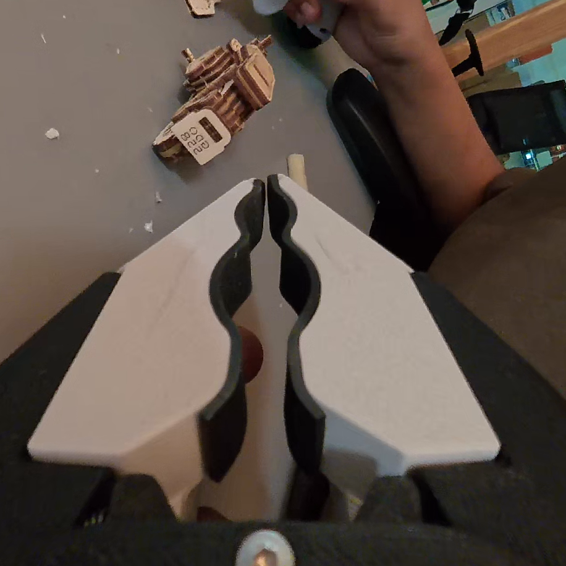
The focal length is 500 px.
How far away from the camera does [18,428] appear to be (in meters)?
0.069

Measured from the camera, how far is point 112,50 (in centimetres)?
17.7

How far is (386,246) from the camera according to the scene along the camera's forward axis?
0.445 meters

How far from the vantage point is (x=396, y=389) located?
75 mm
